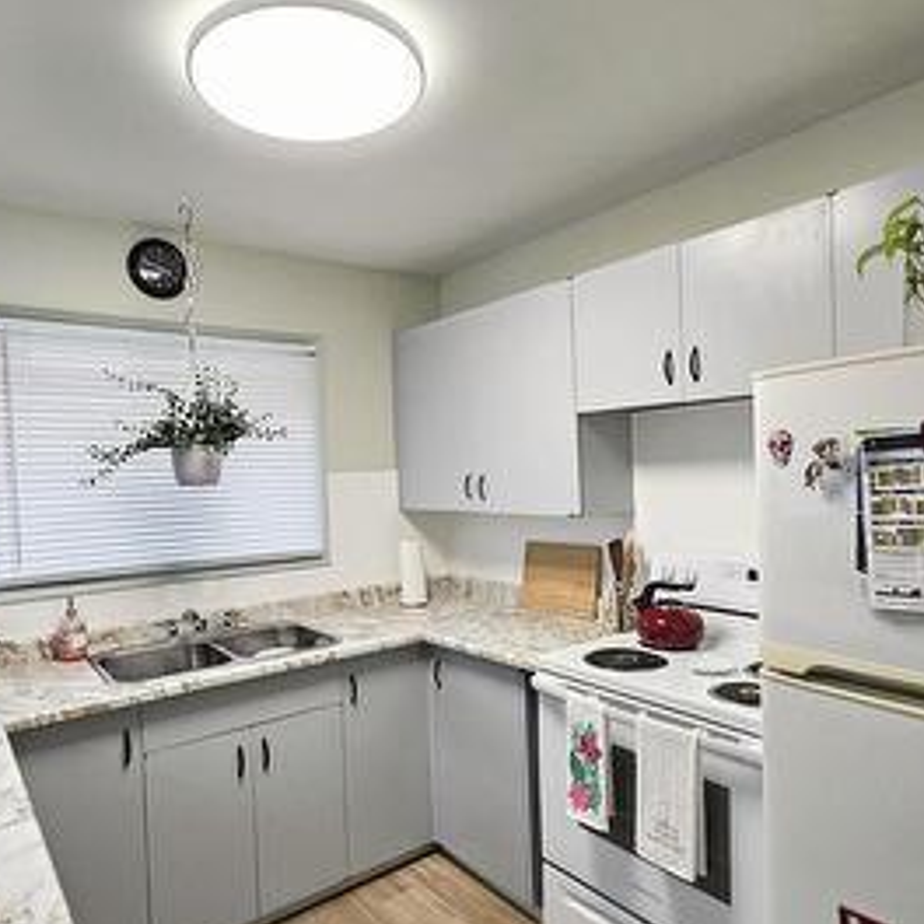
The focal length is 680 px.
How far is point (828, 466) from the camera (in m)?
1.255
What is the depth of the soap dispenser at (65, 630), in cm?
230.0
